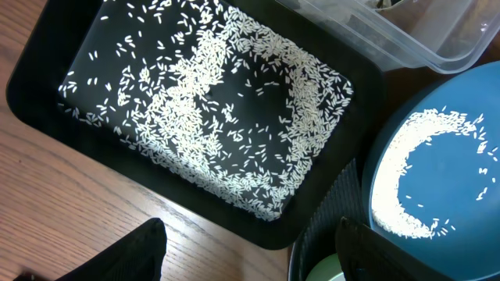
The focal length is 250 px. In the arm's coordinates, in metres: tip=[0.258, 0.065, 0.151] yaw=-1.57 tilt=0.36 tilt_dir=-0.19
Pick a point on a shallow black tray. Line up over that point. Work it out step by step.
Shallow black tray: at (66, 18)
Spot straight below the gripper: (240, 158)
Offset right in the picture ≈ -0.147 m
Offset up in the picture ≈ 0.124 m
Picture right, in the arm's axes = (cos(yaw), sin(yaw)) = (cos(-1.57), sin(-1.57)) = (0.001, -1.000)
Picture up, in the arm's axes = (-sin(yaw), cos(yaw)) = (1.000, 0.001)
Move = offset right · picture right + offset up · picture up = -0.147 · (0.001, -1.000) + 0.124 · (1.000, 0.001) = (0.124, 0.147) m
Target = tip + move = (0.258, 0.065) + (0.124, 0.147) = (0.382, 0.212) m
Distance to move = √(0.124² + 0.147²) = 0.192 m
Lined up to begin with (within 0.02 m)? 0.192 ≥ 0.02, so no
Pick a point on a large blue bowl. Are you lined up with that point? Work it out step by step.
Large blue bowl: at (443, 183)
Spot straight below the gripper: (240, 158)
Offset right in the picture ≈ 0.213 m
Offset up in the picture ≈ -0.026 m
Picture right, in the arm's axes = (cos(yaw), sin(yaw)) = (cos(-1.57), sin(-1.57)) = (0.001, -1.000)
Picture up, in the arm's axes = (-sin(yaw), cos(yaw)) = (1.000, 0.001)
Move = offset right · picture right + offset up · picture up = 0.213 · (0.001, -1.000) + (-0.026) · (1.000, 0.001) = (-0.026, -0.213) m
Target = tip + move = (0.258, 0.065) + (-0.026, -0.213) = (0.232, -0.148) m
Distance to move = √((-0.026)² + (-0.213)²) = 0.215 m
Lined up (within 0.02 m)? 0.215 ≥ 0.02, so no
